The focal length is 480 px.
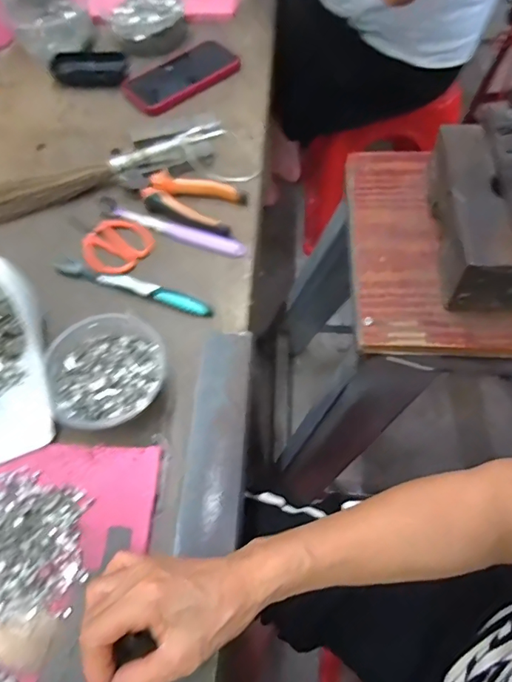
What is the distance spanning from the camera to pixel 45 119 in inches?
25.89

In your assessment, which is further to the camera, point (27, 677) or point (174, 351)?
point (174, 351)

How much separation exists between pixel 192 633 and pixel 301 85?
44.38 inches

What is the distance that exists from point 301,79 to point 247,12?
0.366 m

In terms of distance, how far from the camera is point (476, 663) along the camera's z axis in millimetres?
396

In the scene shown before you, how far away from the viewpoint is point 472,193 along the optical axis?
50.4 cm

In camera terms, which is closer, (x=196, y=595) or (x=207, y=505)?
(x=196, y=595)

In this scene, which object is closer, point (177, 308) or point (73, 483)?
point (73, 483)

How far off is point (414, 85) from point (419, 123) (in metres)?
0.097

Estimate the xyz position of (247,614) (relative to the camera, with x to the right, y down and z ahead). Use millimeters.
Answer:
(-6, 181, 317)

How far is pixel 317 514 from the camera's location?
1.719ft

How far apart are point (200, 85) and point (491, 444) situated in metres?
0.981

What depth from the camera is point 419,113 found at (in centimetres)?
108.3

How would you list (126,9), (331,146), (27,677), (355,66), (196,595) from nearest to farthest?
(196,595) → (27,677) → (126,9) → (355,66) → (331,146)

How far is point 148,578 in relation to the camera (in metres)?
0.313

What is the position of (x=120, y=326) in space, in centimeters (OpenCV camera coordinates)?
(-12.5, -1.3, 44.4)

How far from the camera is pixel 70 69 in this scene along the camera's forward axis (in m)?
0.682

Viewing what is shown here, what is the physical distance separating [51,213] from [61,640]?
44.5 centimetres

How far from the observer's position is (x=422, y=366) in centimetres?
53.7

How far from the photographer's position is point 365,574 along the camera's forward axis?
1.145 ft

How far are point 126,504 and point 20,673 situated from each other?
0.133 meters

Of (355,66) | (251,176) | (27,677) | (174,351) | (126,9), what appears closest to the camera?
(27,677)

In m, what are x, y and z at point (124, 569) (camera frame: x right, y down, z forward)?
(-0.097, 0.170, 0.354)
